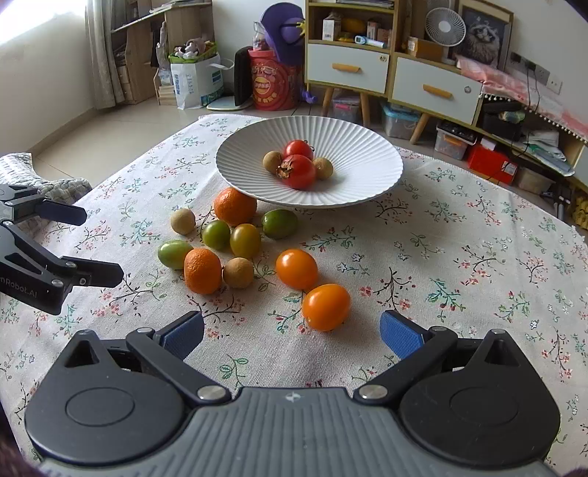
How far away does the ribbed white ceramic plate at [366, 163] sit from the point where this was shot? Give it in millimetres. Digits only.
303
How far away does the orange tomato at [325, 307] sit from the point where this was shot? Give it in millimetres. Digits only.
182
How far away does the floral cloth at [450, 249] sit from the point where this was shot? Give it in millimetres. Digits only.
248
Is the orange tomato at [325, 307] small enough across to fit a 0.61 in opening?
No
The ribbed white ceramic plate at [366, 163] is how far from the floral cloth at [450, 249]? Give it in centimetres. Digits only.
13.8
